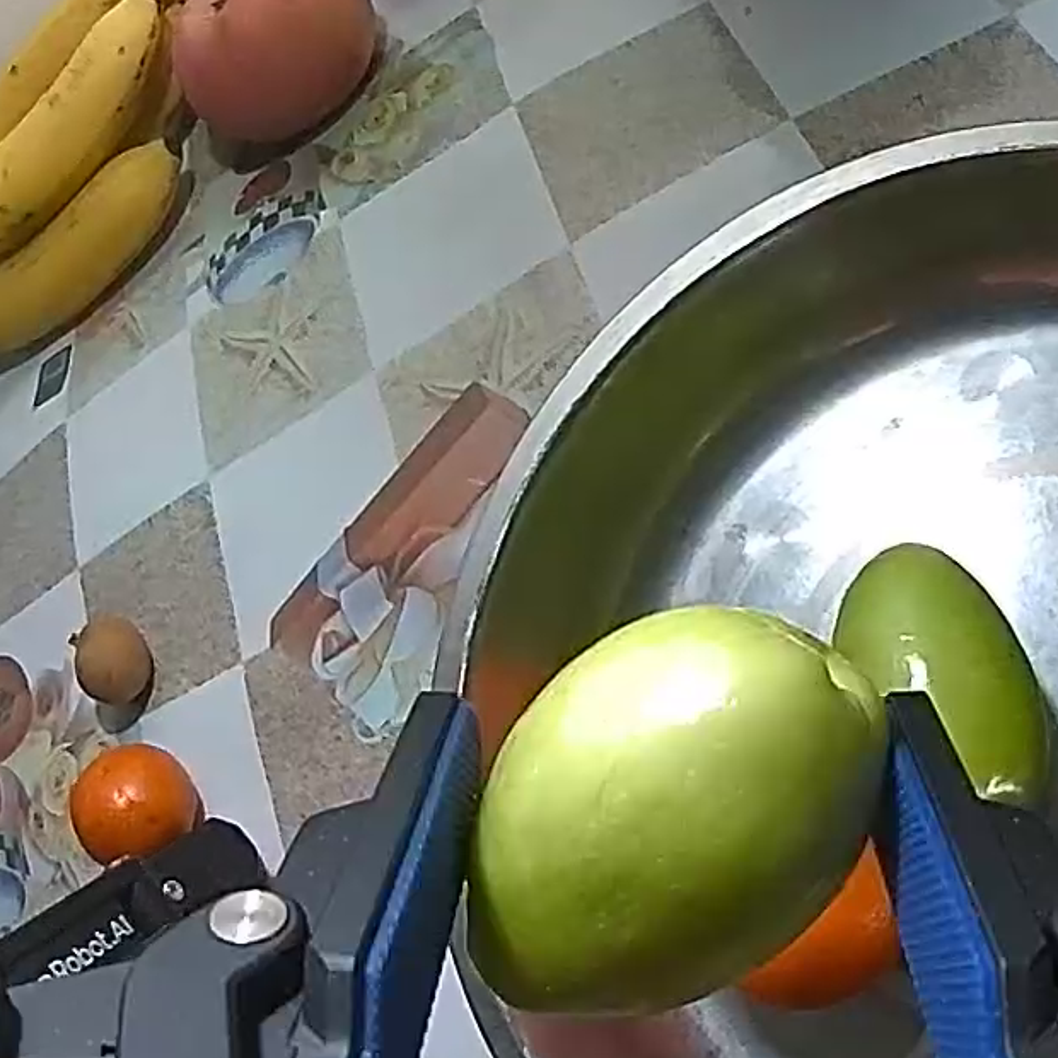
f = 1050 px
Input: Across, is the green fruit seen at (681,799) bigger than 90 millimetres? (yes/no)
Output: no
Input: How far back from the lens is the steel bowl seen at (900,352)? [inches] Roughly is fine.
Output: about 9 inches
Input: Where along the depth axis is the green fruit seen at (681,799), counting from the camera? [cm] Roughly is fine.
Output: about 9 centimetres
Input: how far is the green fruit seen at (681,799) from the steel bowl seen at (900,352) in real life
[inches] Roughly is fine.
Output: about 6 inches
